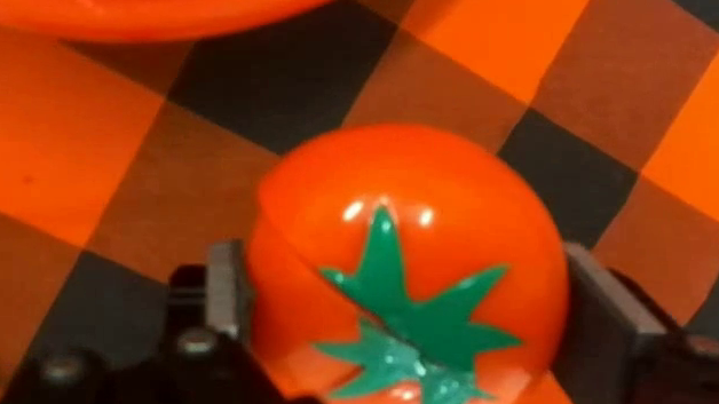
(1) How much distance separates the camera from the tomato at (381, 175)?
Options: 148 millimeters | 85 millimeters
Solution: 148 millimeters
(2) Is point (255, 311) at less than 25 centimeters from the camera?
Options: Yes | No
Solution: Yes
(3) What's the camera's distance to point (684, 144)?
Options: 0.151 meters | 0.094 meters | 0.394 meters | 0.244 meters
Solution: 0.244 meters
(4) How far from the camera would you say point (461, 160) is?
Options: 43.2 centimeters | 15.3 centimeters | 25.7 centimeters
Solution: 15.3 centimeters
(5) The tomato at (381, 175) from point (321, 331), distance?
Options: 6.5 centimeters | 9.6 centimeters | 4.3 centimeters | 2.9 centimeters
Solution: 2.9 centimeters
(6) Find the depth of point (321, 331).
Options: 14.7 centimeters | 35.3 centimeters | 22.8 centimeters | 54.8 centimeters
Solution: 14.7 centimeters
